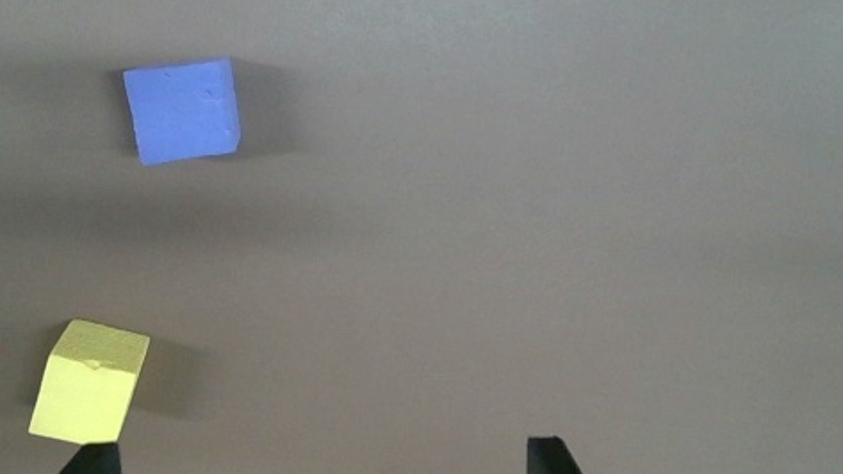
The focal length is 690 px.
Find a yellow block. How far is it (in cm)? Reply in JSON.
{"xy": [95, 360], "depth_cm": 47.2}
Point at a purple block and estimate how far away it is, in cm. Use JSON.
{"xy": [182, 106], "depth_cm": 42.7}
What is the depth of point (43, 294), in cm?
50.6
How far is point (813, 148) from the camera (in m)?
0.548
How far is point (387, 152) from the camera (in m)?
0.509
